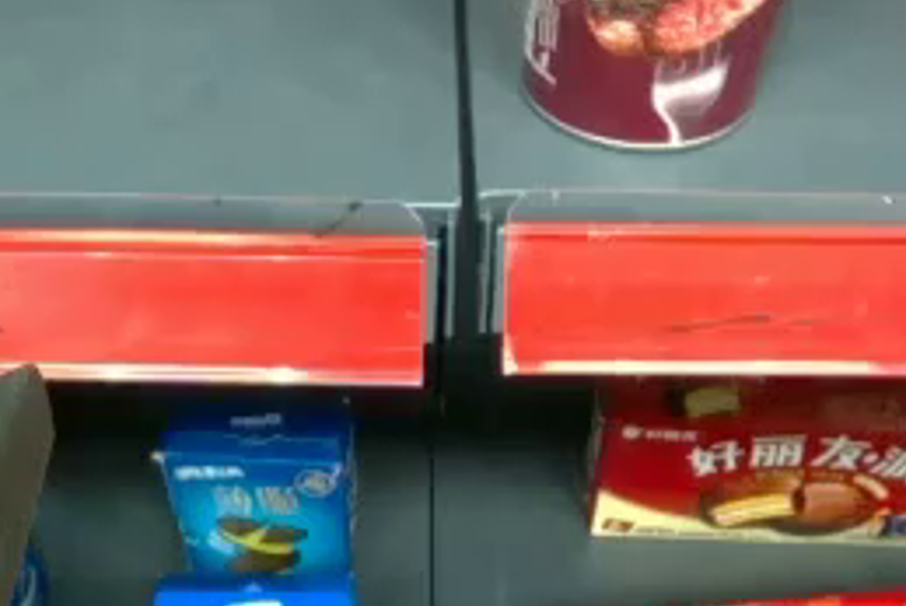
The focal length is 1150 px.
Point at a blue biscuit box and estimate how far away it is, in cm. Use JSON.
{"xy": [260, 474], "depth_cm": 55.3}
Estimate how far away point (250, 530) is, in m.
0.576
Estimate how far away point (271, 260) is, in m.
0.303
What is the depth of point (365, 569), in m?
0.622
